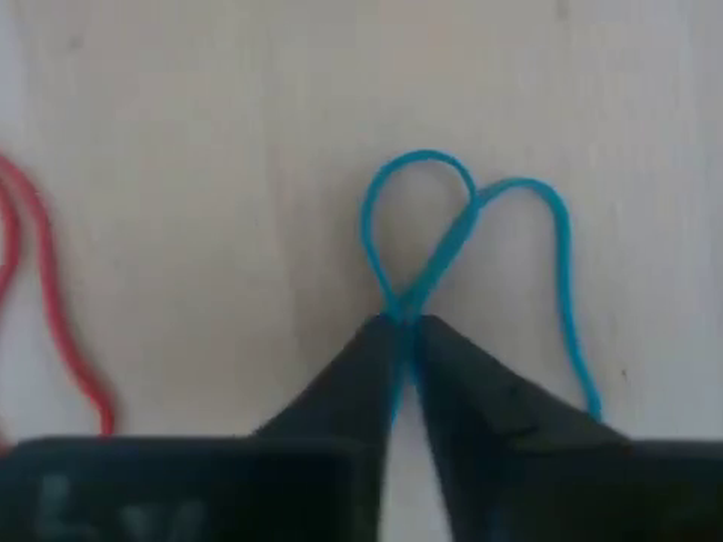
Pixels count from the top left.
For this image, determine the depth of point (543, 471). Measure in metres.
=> 0.054 m
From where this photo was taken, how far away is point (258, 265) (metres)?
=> 0.089 m
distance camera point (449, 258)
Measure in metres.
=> 0.091 m
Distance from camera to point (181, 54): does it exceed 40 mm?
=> yes
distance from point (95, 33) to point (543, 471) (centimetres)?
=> 10.0 cm
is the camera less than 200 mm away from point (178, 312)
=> yes
